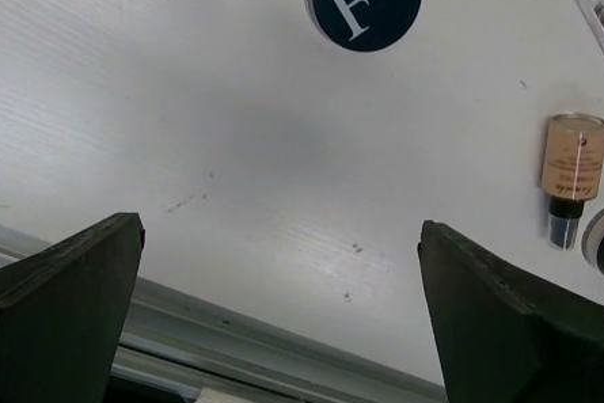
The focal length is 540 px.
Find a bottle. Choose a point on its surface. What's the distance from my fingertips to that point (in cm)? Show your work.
Where the fingertips would meet: pixel (276, 229), depth ≈ 14.9 cm
Bottle: pixel (577, 137), depth ≈ 34.4 cm
Ahead = object depth - fingertip depth = 34.4 - 14.9 = 19.5 cm
Right of the fingertips ≈ 18.7 cm
Down from the fingertips ≈ -3.7 cm
Straight-line distance = √(ahead² + right² + down²) = √(19.5² + 18.7² + (-3.7)²) = 27.3 cm
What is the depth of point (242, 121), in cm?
33.6
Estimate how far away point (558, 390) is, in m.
0.070
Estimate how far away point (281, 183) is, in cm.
35.6
